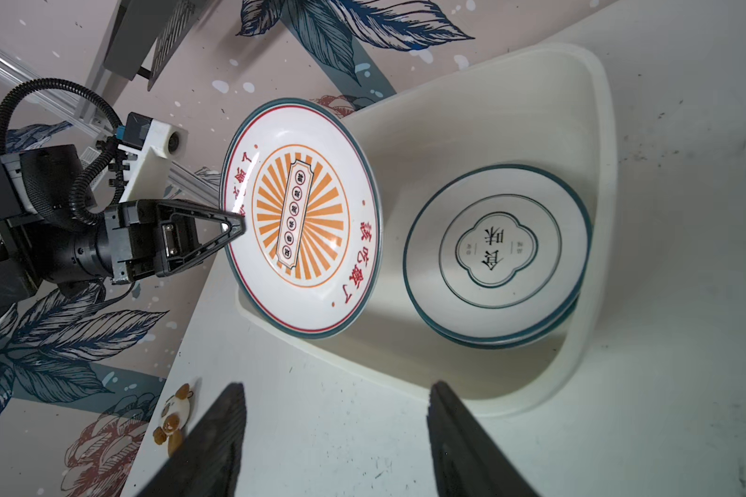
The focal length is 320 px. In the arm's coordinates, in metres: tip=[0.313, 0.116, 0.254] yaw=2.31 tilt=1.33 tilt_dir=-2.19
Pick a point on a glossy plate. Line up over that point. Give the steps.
Glossy plate: pixel (298, 184)
Where the gripper would land: (559, 482)
Error right in the image: about -0.062 m
Error up in the image: about 0.168 m
Image right, in the arm's axes = (cos(yaw), sin(yaw)) = (cos(2.31), sin(2.31)) = (-0.674, 0.739)
Image up, in the arm's axes = (-sin(yaw), cos(yaw)) = (-0.739, -0.674)
Move = error right * image right + error up * image up = -0.062 * (-0.674, 0.739) + 0.168 * (-0.739, -0.674) = (-0.082, -0.159) m
New position = tip + move = (0.313, 0.116) + (-0.082, -0.159) = (0.231, -0.043) m
Distance to move = sqrt((-0.082)^2 + (-0.159)^2) = 0.179 m
Lined up before the move (within 0.02 m)? 0.179 >= 0.02, so no
